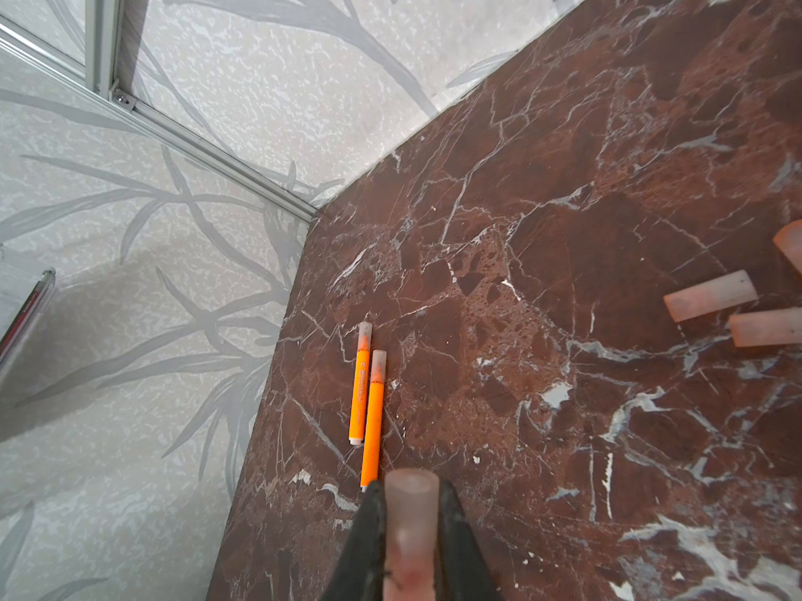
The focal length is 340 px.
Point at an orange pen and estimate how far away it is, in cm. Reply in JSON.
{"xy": [359, 401], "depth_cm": 37.6}
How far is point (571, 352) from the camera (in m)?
0.234
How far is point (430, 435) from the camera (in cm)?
30.1
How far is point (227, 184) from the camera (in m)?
0.701
